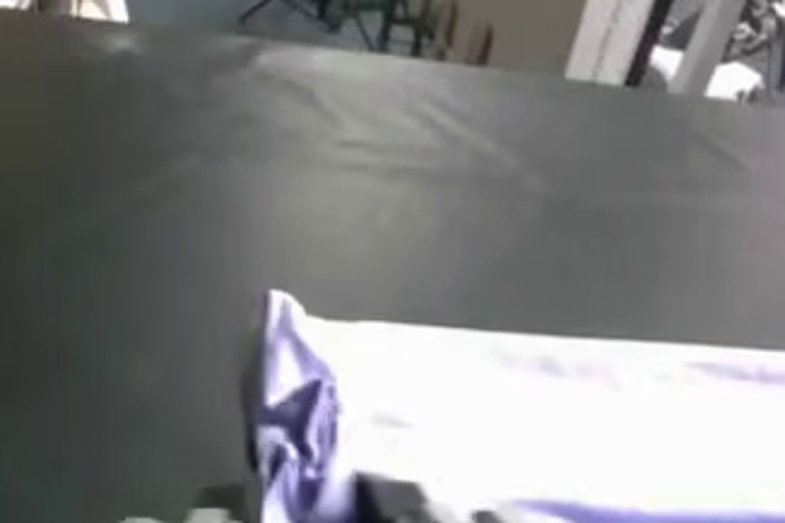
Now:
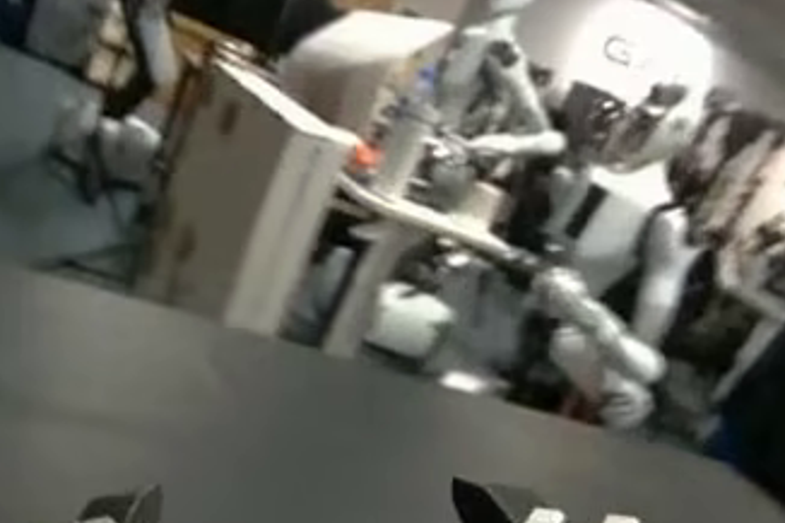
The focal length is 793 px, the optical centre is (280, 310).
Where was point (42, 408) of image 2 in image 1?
[602, 189]
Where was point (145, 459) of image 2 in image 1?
[724, 225]
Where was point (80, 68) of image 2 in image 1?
out of view
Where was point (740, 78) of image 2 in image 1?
out of view
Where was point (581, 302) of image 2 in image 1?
out of view
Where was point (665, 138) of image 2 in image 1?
out of view
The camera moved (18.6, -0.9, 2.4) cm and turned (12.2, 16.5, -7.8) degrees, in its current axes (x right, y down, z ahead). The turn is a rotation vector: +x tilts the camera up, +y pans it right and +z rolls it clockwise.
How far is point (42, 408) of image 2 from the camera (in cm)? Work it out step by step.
In image 1: (602, 189)
Lens distortion: small
With the camera's turn undone = (602, 189) rotated by (-12.2, -16.5, 7.8) degrees = (358, 388)
Parallax in x = 358 − 42 = 316 px
Pixels from centre = 358 − 280 = 78 px
Depth = (focal length × move right − pixels from centre × move ahead) ÷ parallax = (793 × 18.6 − 78 × 2.4) ÷ 316 = (14749.8 − 187.2) ÷ 316 = 14562.6 ÷ 316 = 46.1 cm
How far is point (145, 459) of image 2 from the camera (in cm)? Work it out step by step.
In image 1: (724, 225)
Lens distortion: small
With the camera's turn undone = (724, 225) rotated by (-12.2, -16.5, 7.8) degrees = (457, 436)
Parallax in x = 457 − 145 = 312 px
Pixels from centre = 457 − 280 = 177 px
Depth = (focal length × move right − pixels from centre × move ahead) ÷ parallax = (793 × 18.6 − 177 × 2.4) ÷ 312 = (14749.8 − 424.8) ÷ 312 = 14325 ÷ 312 = 45.9 cm
